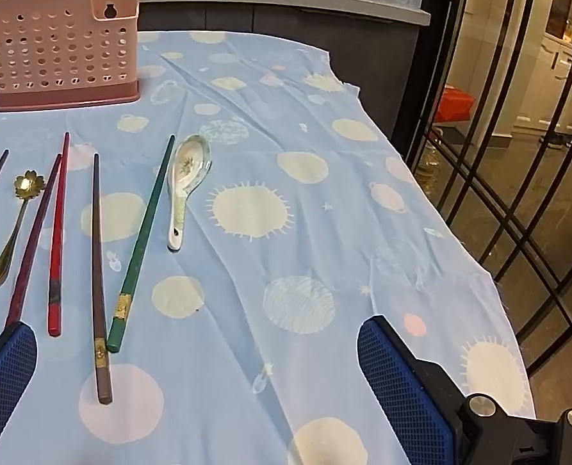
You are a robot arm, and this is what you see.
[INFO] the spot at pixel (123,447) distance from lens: 7 in.
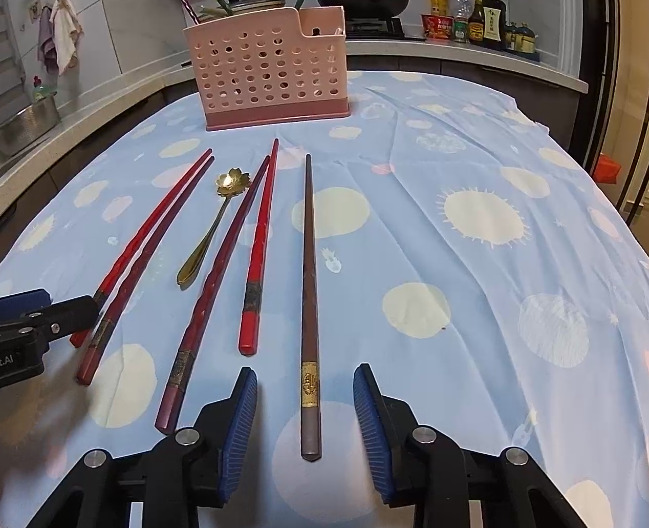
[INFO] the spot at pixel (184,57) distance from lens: 41 in.
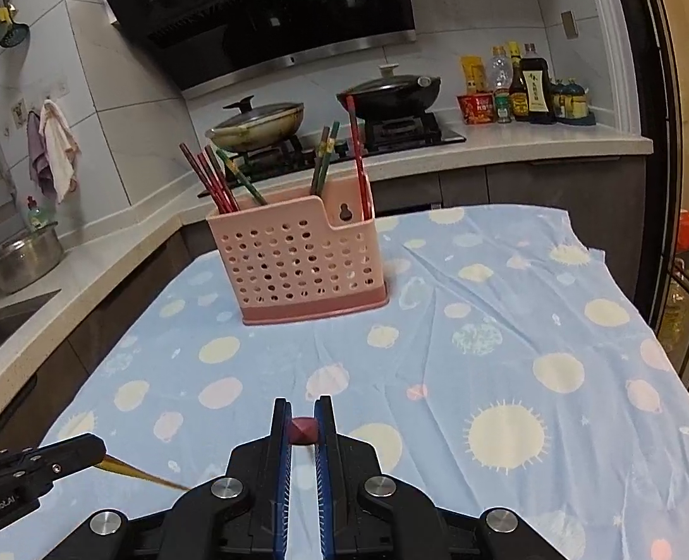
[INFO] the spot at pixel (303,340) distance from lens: 17 in.
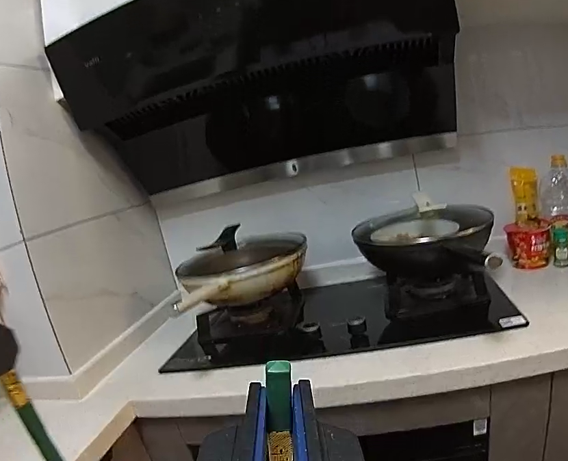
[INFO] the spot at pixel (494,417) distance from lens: 25 in.
